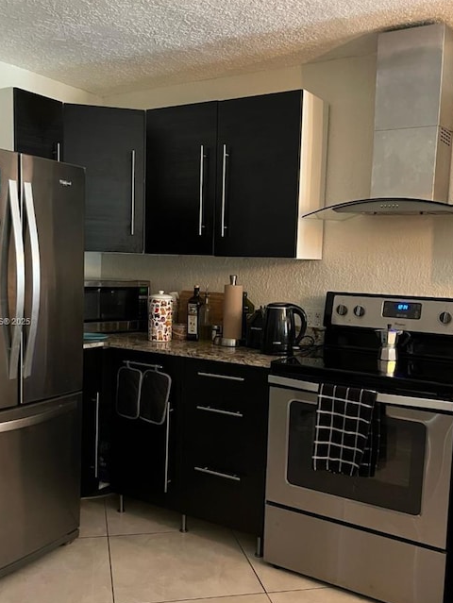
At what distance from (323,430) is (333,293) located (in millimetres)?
882

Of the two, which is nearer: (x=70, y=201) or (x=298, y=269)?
(x=70, y=201)

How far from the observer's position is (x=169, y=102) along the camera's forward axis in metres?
3.59

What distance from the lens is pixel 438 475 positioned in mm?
2182

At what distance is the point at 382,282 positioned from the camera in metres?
2.96

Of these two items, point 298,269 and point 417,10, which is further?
point 298,269

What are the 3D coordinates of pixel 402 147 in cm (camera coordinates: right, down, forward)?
(75, -65, 265)

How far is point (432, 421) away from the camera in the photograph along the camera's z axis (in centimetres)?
219

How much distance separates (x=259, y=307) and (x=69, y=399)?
115 cm

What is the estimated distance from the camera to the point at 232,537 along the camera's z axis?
2.86 metres

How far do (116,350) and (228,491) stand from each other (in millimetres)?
883

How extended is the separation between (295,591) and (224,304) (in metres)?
1.38

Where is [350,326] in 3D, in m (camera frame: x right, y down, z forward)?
(0.59, 0.12, 2.94)

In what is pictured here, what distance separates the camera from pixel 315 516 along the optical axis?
2.46m

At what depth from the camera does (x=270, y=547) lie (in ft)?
8.49

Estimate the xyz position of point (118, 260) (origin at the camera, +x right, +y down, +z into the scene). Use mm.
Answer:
(-674, -252, 3806)

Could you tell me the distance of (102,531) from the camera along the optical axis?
2.86 m

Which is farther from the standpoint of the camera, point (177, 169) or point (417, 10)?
point (177, 169)

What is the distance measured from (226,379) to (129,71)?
1768mm

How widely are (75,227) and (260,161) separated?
0.93 m

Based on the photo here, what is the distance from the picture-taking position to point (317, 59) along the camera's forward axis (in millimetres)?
3052
